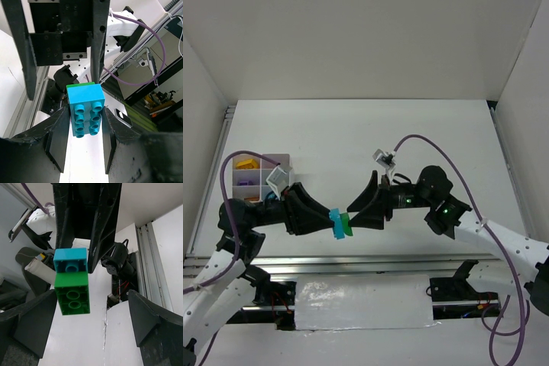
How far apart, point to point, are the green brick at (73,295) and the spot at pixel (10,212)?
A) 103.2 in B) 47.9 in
A)
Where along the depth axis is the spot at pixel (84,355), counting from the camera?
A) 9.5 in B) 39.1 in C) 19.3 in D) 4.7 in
C)
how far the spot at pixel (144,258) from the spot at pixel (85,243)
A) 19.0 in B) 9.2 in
B)
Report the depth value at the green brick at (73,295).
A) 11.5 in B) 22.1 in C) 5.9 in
C)
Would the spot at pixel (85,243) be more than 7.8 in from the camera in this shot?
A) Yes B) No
A)
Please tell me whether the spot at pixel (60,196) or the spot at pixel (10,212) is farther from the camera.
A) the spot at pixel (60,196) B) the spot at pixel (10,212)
B)
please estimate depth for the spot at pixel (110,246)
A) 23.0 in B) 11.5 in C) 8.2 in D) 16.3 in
C)
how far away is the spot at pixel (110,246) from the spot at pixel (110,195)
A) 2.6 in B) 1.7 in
A)
